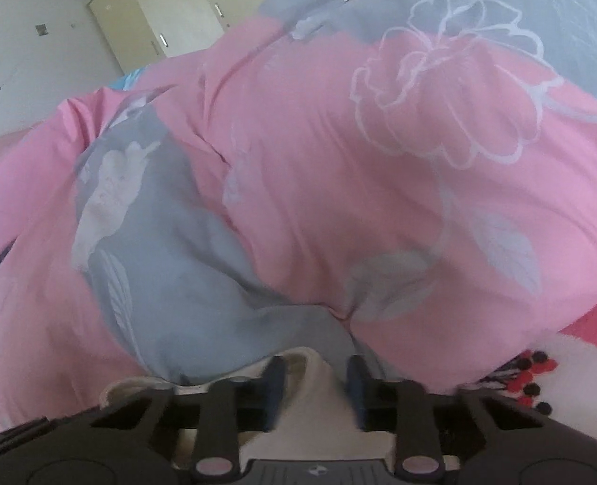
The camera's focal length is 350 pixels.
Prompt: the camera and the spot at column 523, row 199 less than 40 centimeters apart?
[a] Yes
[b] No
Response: [a]

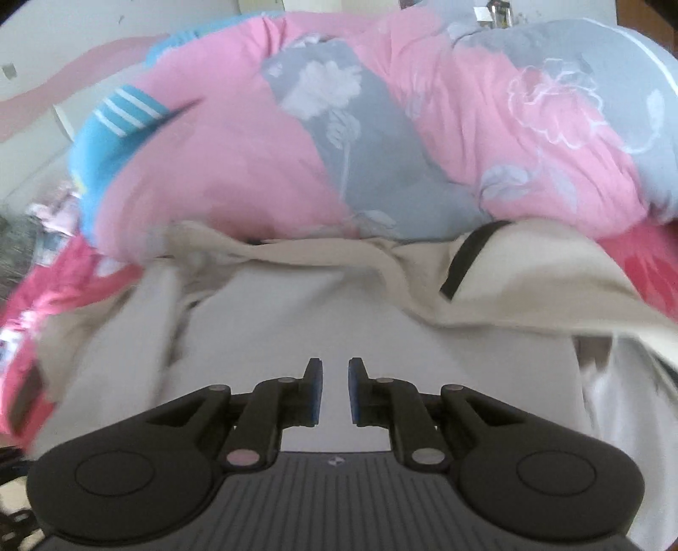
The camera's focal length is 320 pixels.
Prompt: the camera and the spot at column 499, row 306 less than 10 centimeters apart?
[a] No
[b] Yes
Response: [a]

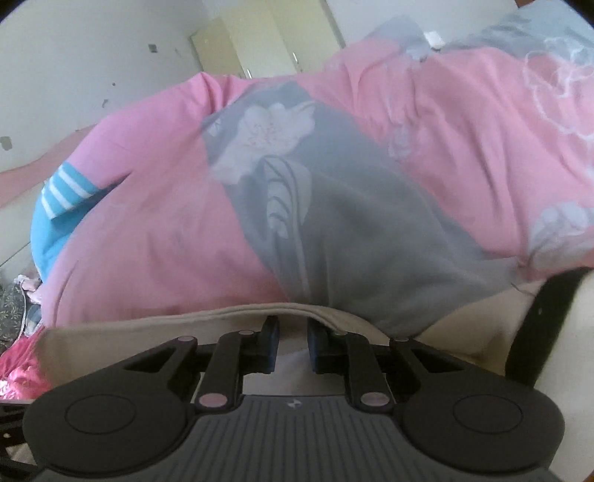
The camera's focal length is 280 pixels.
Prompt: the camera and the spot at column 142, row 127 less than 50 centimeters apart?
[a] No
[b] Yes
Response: [b]

